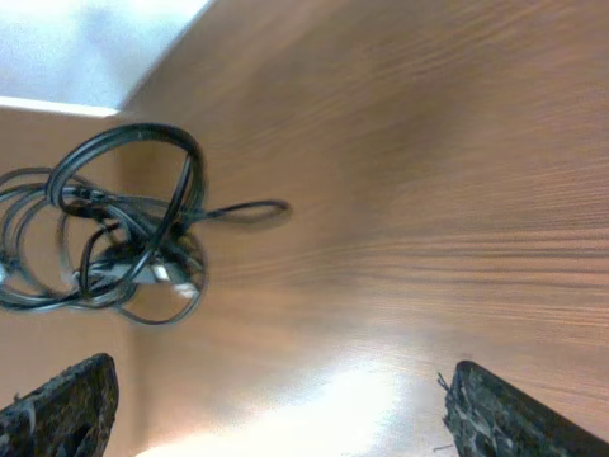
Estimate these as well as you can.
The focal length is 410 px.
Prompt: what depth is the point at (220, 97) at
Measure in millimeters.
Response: 598 mm.

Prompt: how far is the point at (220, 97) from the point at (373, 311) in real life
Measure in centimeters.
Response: 39.0 cm.

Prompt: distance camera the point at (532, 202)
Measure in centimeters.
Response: 28.2 cm.

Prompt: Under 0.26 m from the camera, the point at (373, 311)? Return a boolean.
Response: False

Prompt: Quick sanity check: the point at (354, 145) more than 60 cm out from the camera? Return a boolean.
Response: False

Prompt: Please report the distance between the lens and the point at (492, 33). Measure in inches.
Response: 11.7 in.

